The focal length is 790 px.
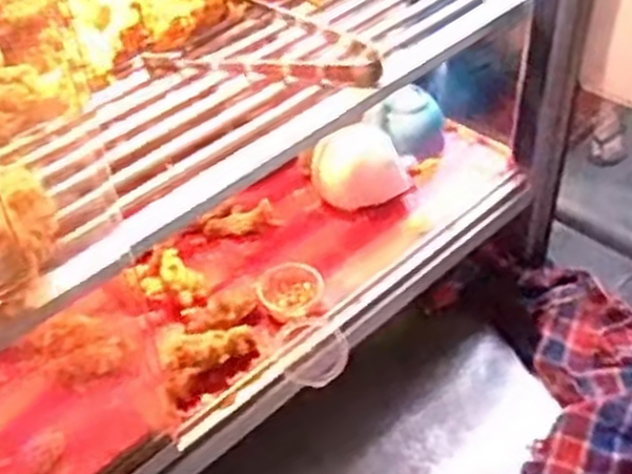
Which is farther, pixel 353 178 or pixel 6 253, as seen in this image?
pixel 353 178

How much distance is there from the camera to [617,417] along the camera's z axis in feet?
2.363

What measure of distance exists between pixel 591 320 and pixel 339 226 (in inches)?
10.37

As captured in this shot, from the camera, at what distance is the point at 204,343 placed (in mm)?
607

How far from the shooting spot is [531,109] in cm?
72.2

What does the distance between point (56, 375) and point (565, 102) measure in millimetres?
492

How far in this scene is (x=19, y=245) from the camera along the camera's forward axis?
42.3cm

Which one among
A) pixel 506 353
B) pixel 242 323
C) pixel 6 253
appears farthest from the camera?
pixel 506 353

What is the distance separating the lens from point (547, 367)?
76.1 cm

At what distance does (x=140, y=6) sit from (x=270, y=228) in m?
0.231

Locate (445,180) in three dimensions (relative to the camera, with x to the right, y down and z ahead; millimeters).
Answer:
(127, -57, 785)

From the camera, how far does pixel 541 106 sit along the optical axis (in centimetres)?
71.5

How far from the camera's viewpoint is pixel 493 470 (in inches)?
27.98

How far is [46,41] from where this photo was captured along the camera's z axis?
678mm

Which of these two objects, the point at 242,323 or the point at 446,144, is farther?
the point at 446,144

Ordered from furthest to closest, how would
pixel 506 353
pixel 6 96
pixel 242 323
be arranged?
1. pixel 506 353
2. pixel 242 323
3. pixel 6 96

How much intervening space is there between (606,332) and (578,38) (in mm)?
288

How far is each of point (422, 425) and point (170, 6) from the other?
44.5cm

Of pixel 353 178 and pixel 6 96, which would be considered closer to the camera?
pixel 6 96

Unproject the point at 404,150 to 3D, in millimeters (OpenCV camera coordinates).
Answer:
(87, -85, 779)

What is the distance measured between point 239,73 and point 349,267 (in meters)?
0.223

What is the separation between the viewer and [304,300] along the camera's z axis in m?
0.665

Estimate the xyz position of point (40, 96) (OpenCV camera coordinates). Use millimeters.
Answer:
(-212, -108, 595)
